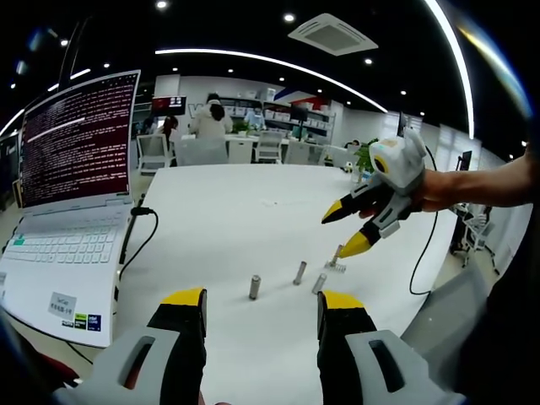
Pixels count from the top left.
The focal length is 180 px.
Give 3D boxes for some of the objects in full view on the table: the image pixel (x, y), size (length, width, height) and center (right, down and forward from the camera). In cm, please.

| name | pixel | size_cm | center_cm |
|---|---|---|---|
| silver metal cylinder | [256, 280] | [1.6, 0.8, 5.5] | [-2.6, 15.0, 28.0] |

